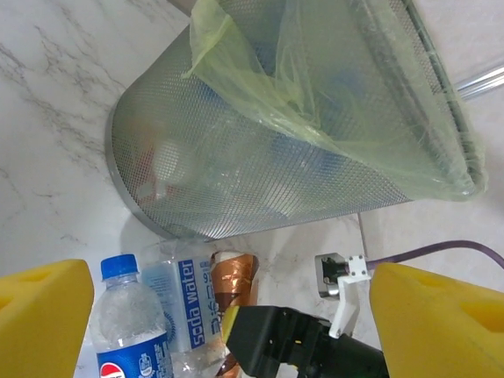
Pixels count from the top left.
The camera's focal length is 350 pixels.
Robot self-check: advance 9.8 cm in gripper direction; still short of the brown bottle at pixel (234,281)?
yes

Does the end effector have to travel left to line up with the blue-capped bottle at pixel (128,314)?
yes

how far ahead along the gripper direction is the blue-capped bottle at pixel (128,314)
11.5 cm

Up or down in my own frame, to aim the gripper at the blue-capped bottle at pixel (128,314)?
down

